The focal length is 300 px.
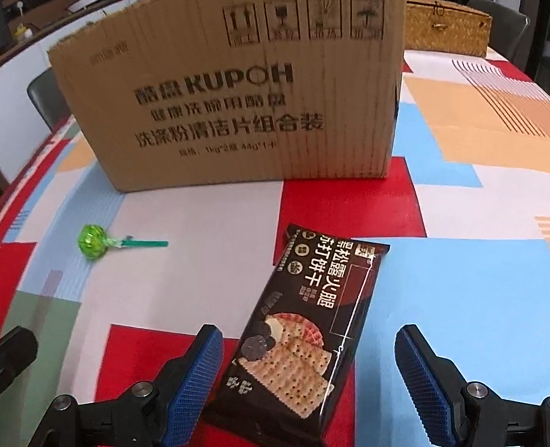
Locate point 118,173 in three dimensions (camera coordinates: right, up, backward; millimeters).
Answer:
(-131, 43, -225)

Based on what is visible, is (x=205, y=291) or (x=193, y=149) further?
(x=193, y=149)

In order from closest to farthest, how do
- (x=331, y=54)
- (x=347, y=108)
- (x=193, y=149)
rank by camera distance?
(x=331, y=54)
(x=347, y=108)
(x=193, y=149)

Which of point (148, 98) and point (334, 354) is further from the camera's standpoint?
point (148, 98)

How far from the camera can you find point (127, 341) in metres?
0.16

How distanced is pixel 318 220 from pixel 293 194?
0.03 metres

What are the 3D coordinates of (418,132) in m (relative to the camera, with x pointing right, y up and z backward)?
(0.128, 0.086, -0.244)

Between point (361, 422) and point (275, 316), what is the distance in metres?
0.07

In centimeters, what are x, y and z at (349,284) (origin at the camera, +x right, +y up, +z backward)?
(3.6, -3.0, -14.3)

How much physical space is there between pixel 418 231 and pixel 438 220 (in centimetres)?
1.9

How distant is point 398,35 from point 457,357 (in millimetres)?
168

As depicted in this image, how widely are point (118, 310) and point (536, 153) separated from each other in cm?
38.4

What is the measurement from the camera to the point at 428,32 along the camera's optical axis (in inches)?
15.22

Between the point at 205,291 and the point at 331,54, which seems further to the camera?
the point at 205,291

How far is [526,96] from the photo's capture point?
29.4cm

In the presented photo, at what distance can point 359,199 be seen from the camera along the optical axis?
199mm

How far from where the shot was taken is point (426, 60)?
37.6 centimetres

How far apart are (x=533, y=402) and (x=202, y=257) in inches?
8.39

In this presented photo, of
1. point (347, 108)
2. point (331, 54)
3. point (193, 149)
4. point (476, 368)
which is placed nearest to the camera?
point (476, 368)

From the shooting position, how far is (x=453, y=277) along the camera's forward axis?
149 mm

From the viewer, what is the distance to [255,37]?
0.14 m

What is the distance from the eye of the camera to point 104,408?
66 mm

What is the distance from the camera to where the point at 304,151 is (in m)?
0.20
